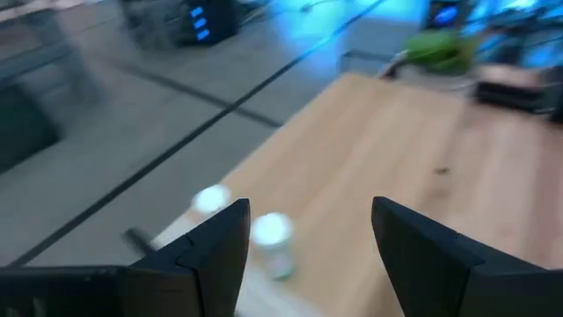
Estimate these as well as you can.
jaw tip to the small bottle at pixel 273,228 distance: 0.102 m
